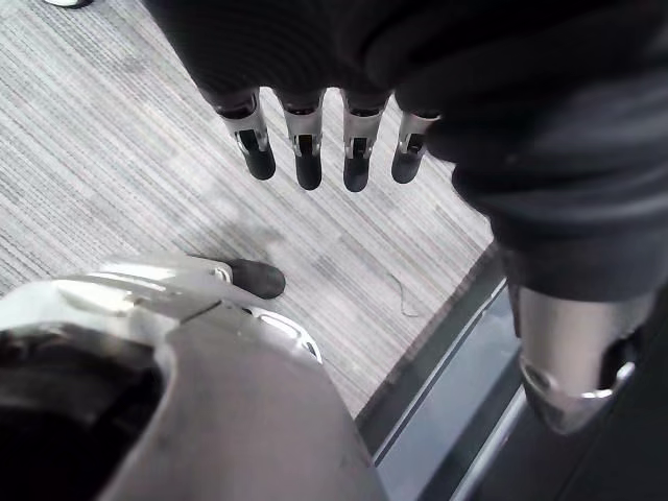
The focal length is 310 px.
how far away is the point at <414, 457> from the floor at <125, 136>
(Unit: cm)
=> 69.6 centimeters.
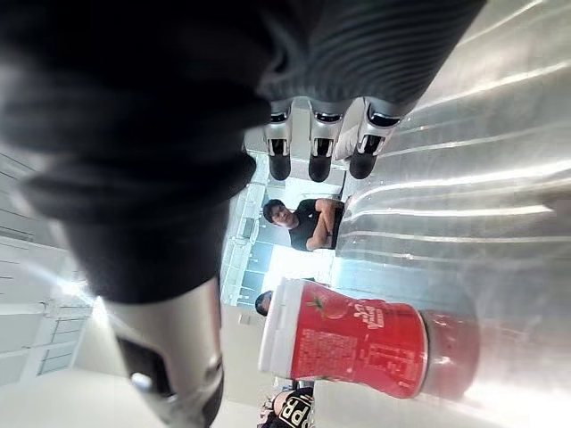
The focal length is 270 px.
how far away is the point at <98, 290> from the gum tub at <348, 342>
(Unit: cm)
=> 13.0 centimeters.
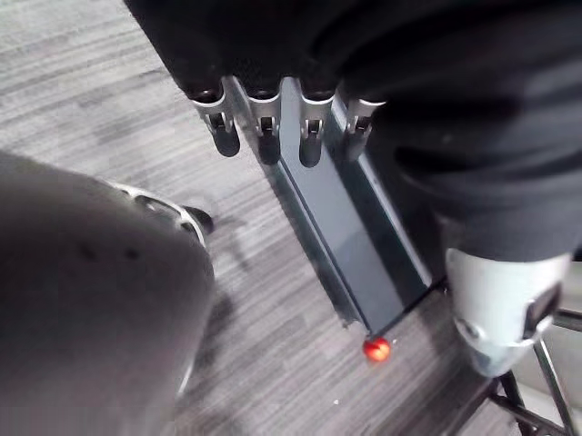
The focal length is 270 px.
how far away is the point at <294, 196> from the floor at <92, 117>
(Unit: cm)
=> 39.5 centimeters.
